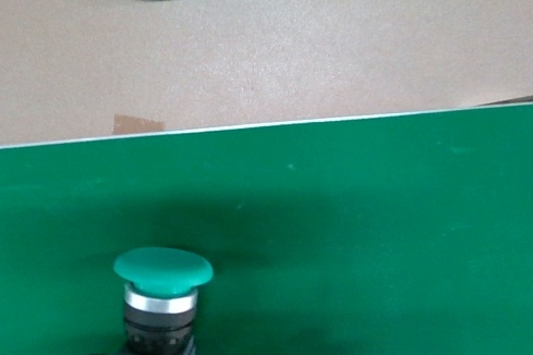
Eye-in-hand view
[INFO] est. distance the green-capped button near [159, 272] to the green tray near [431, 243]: 11.7 centimetres
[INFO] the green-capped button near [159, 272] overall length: 3.9 centimetres
